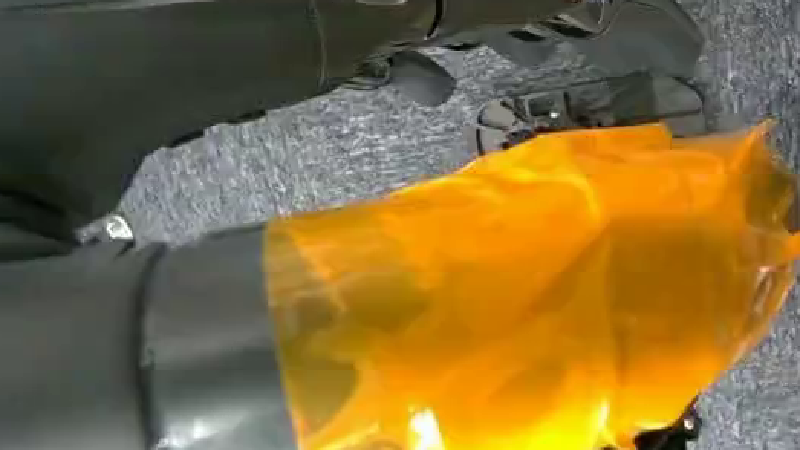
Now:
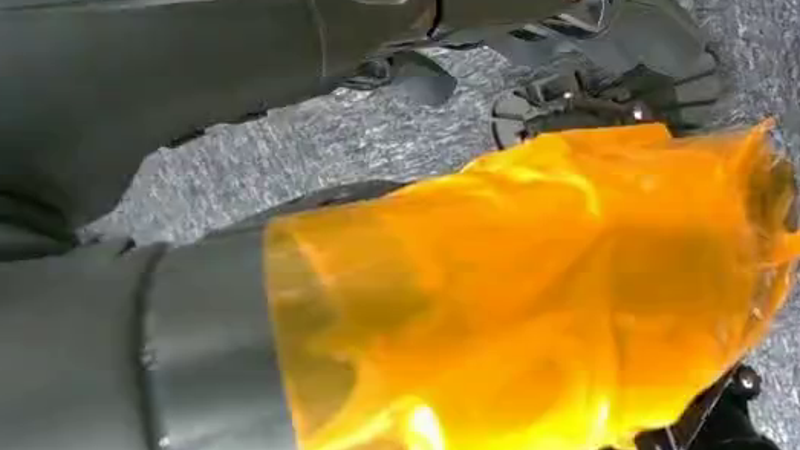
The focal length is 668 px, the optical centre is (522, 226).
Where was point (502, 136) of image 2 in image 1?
[485, 144]
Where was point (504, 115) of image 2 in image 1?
[489, 123]
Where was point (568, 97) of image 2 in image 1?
[553, 116]
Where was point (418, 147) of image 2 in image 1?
[401, 142]
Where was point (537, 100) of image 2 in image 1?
[524, 114]
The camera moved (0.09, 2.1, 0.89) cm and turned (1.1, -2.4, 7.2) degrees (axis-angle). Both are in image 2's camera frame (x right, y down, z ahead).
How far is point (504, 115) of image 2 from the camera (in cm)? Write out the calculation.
In image 1: (489, 123)
Lens distortion: small
With the camera's turn undone = (489, 123) rotated by (-1.1, 2.4, -7.2) degrees = (505, 139)
Disparity in y = 139 - 115 = 24 px
Pixels from centre = 139 - 226 = -87 px
Depth = (focal length · move down - pixels from centre · move ahead) / disparity = (668 · 2.1 - (-87) · 0.89) / 24 = (1402.8 - (-77.43)) / 24 = 1480.23 / 24 = 61.7 cm
